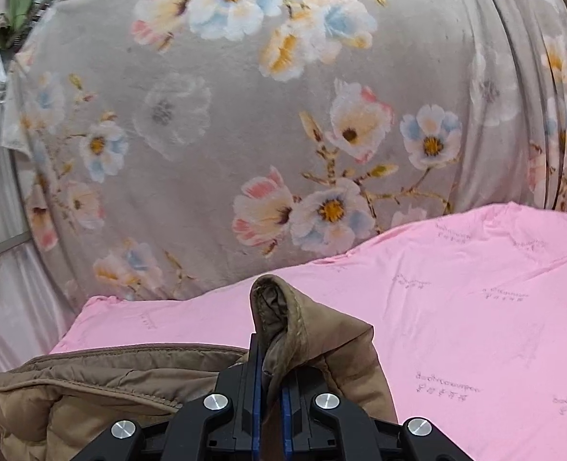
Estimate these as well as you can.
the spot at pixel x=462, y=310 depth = 44.0 centimeters
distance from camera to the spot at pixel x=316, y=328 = 9.7 centimeters
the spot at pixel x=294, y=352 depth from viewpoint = 9.0 centimeters
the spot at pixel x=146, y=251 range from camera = 81.9 centimeters
